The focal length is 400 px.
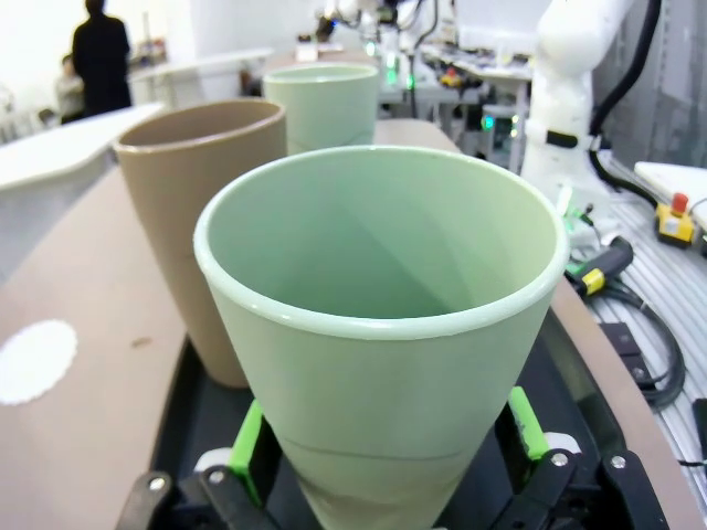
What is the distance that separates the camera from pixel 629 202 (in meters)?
0.777

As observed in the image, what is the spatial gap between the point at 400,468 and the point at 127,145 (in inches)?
7.46

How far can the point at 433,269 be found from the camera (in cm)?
12.4

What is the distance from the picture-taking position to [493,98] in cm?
274.6

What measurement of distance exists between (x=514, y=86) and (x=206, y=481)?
94.48 inches

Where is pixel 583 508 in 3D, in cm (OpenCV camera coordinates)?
(5.9, 6.1, 7.8)

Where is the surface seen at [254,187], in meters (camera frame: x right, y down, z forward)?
(-0.025, -0.021, 0.098)

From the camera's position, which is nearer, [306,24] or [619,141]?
[619,141]

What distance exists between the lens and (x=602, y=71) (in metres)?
3.158

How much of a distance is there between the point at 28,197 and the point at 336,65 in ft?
3.330

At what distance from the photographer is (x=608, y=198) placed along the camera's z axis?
64.0 centimetres

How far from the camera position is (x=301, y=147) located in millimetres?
284

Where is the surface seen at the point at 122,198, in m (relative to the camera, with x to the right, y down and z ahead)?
(-0.331, -0.106, 0.506)

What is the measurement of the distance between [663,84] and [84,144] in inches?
156.37

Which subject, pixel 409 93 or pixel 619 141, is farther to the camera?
pixel 619 141

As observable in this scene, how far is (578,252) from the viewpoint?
61.3cm

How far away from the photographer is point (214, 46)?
342.1 cm

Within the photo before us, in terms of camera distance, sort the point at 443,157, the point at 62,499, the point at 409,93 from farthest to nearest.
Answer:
the point at 409,93 > the point at 62,499 > the point at 443,157

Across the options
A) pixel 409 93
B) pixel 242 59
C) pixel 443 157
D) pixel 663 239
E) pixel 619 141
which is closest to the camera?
pixel 443 157

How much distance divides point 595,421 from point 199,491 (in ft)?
0.722

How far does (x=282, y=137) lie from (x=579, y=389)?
227mm

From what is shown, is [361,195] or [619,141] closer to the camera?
[361,195]

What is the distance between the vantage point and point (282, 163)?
0.103 meters
